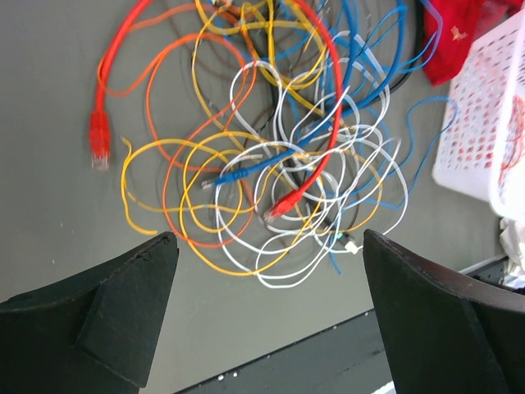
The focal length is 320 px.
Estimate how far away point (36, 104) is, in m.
0.23
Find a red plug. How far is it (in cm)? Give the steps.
Pixel: (99, 121)
Endpoints: (99, 111), (99, 169)
Span in pixels = 169 - 111 = 58 px
Physical span ≈ 4.4 cm
Depth = focal length × physical span / span in pixels = 320 × 4.4 / 58 = 24.3 cm
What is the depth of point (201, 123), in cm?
28.7
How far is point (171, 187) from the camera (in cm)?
27.9
